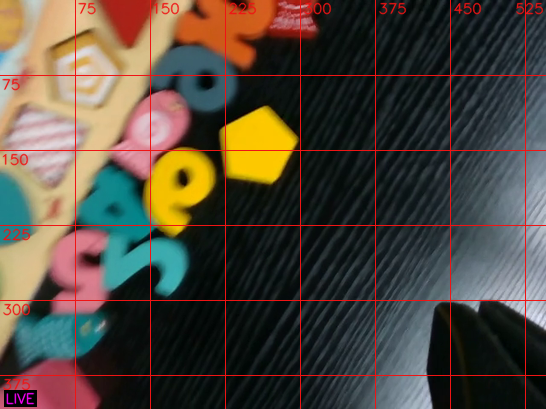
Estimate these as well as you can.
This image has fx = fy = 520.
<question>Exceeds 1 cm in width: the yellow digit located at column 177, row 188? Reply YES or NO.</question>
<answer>YES</answer>
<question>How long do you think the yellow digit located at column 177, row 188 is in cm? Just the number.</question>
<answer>4.0</answer>
